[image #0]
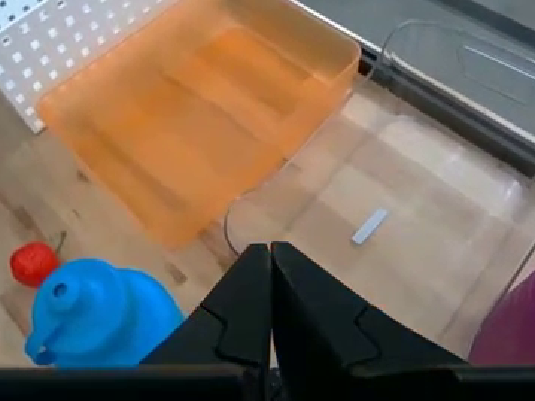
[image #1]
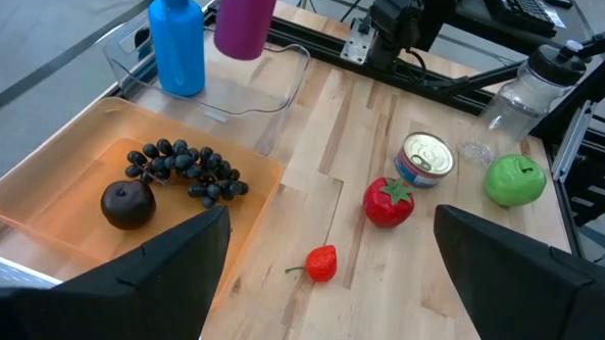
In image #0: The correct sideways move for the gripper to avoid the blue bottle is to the right.
